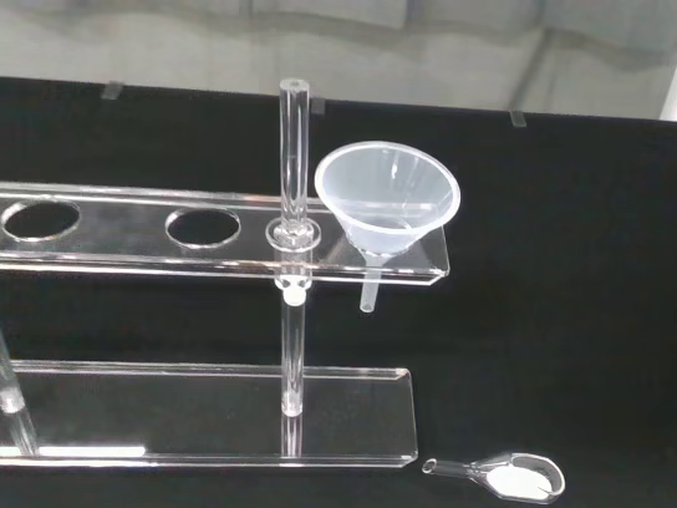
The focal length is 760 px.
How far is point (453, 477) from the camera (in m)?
0.586
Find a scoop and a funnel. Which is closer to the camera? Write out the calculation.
Scoop: pixel (504, 473), depth ≈ 58.7 cm
Funnel: pixel (387, 201), depth ≈ 50.1 cm
Depths: 50.1 < 58.7
Closer to the camera: funnel
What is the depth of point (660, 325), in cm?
74.8
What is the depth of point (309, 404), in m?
0.625
